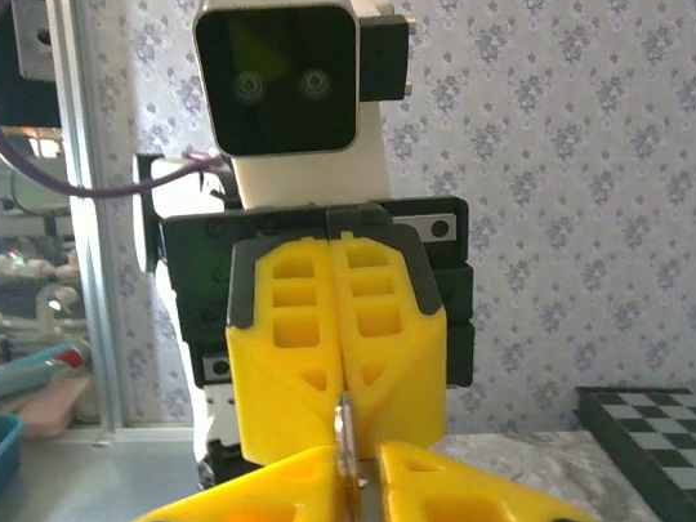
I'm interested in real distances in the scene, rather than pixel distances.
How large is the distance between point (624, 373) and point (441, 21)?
23.55 inches

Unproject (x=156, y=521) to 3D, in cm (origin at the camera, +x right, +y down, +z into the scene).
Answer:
(-2.5, 3.4, 6.5)

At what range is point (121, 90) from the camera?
0.70 meters

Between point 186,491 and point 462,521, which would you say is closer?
point 462,521

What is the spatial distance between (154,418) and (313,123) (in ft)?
2.45

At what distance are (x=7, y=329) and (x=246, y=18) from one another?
4.261ft

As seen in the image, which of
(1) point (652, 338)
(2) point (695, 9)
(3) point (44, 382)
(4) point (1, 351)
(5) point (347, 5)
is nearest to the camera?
(5) point (347, 5)

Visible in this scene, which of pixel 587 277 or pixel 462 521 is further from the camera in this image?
pixel 587 277

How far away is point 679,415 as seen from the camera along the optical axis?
0.69 m

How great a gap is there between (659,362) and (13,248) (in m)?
1.29

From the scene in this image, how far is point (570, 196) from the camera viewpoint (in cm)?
72.8

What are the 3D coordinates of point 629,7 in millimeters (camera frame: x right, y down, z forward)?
(383, -345, 683)

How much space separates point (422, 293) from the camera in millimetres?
124

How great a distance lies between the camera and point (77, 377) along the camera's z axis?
87.8cm

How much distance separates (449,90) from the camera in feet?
2.29

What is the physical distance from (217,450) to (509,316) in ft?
1.63

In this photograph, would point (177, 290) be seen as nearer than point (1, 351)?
Yes

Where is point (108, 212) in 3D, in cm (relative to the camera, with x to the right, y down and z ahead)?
(-34.1, -6.9, 72.2)

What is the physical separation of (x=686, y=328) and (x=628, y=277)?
0.432 feet

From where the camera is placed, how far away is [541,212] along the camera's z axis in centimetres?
73.1

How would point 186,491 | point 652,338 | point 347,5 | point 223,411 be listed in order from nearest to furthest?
point 347,5 → point 223,411 → point 186,491 → point 652,338

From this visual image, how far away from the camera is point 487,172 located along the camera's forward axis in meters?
0.72

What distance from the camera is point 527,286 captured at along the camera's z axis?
0.75m
